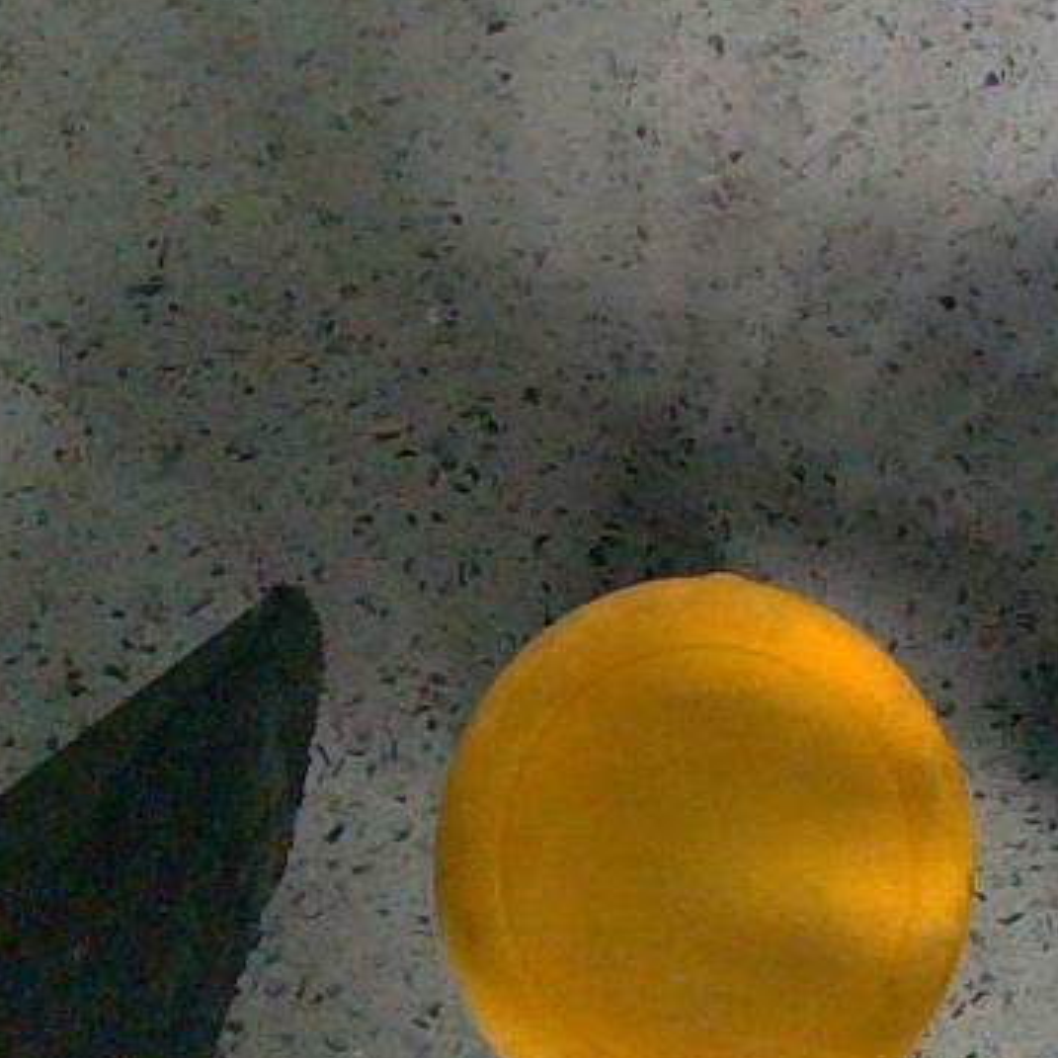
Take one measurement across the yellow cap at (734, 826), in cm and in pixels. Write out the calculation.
Real size ≈ 3.6 cm
Edges: (440, 826), (970, 826)
Size in the image = 970 - 440 = 530 px
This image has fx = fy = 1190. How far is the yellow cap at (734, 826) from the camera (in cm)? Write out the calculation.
Distance from the camera = focal length × real size / size in the image = 1190 × 3.6 / 530 = 8.1 cm
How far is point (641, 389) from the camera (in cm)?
17.0
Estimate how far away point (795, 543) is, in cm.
16.3
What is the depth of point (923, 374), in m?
0.173
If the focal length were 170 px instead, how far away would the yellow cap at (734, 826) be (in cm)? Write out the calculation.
Distance from the camera = focal length × real size / size in the image = 170 × 3.6 / 530 = 1.2 cm
